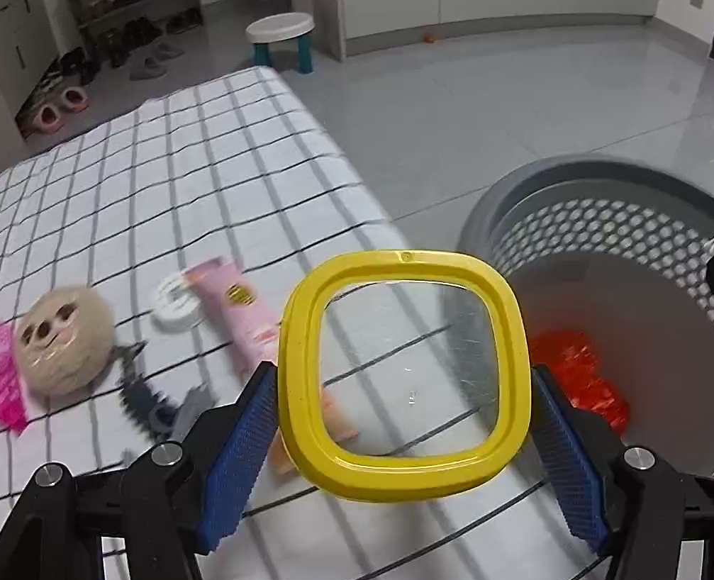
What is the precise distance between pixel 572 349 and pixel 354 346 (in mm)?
254

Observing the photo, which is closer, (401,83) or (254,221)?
(254,221)

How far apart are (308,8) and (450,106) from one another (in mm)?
912

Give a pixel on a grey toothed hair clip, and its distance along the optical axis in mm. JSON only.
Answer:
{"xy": [156, 408], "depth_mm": 198}

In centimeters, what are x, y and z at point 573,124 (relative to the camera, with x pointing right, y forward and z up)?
(65.5, 113.6, 50.2)

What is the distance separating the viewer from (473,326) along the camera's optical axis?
0.196m

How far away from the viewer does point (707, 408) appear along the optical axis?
270 mm

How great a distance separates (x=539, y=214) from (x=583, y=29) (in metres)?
2.182

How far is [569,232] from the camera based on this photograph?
0.321 meters

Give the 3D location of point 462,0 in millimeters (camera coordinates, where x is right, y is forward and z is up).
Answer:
(409, 1463, 1190)

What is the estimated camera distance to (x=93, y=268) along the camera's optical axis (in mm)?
286

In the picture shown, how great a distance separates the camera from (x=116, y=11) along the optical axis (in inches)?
74.41

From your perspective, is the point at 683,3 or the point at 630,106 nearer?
the point at 630,106

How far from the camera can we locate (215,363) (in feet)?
0.750

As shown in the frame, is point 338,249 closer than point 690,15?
Yes

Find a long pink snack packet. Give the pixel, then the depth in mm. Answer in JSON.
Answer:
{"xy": [241, 309], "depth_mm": 213}

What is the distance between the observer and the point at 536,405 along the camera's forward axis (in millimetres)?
101

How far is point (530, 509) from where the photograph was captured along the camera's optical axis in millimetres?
160

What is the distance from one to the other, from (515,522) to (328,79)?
1.539 metres

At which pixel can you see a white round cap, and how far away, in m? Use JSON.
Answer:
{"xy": [177, 305], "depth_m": 0.242}
